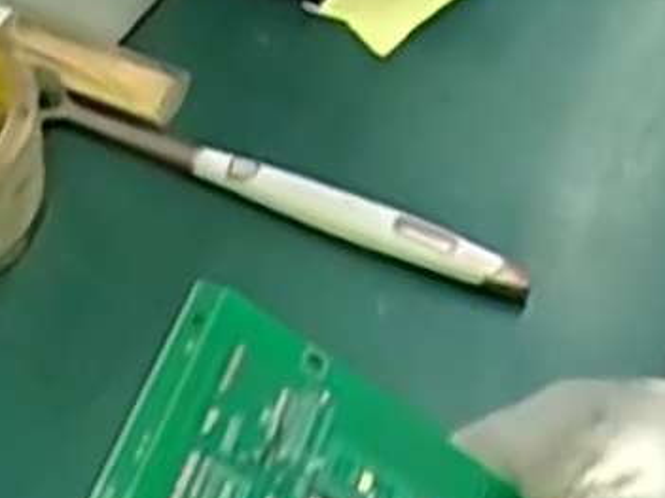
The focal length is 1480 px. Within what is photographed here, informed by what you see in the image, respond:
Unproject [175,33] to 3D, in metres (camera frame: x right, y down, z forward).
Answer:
(-0.056, -0.077, 0.523)

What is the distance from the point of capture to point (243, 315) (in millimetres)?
261

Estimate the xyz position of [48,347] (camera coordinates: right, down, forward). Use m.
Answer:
(-0.087, 0.030, 0.456)

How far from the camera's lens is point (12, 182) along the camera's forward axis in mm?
426

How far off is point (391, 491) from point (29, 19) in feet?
0.982

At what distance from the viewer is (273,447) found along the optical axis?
0.255 metres

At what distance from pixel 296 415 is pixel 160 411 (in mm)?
25

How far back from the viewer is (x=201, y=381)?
251 mm

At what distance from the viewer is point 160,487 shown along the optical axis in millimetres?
242

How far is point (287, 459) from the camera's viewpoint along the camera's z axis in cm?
25.6

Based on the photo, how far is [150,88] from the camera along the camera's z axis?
49.8 cm

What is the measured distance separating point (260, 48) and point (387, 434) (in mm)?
284

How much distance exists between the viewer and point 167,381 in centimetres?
24.9

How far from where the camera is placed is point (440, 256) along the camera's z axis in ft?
1.495

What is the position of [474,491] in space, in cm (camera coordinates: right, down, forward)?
(2.6, 4.5, 27.7)
